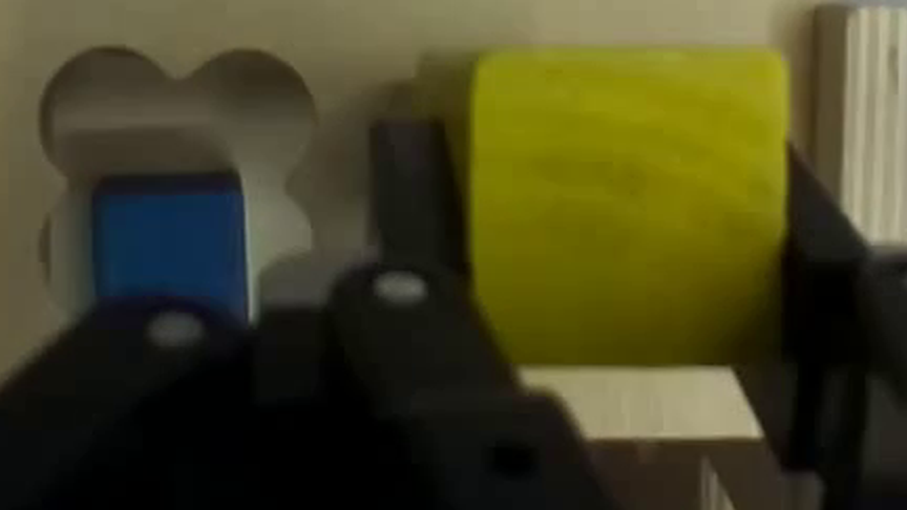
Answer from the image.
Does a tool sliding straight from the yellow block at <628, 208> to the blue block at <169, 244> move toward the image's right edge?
no
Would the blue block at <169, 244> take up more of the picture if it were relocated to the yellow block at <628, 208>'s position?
yes
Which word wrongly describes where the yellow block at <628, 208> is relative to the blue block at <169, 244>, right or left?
left
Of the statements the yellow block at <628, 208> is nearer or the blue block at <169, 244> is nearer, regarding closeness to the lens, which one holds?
the yellow block is nearer
